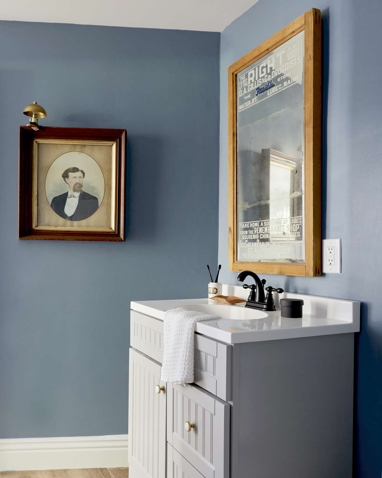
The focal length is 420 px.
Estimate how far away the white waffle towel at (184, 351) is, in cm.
139.0
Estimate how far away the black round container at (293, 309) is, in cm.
144.0
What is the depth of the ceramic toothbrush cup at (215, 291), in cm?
208.8
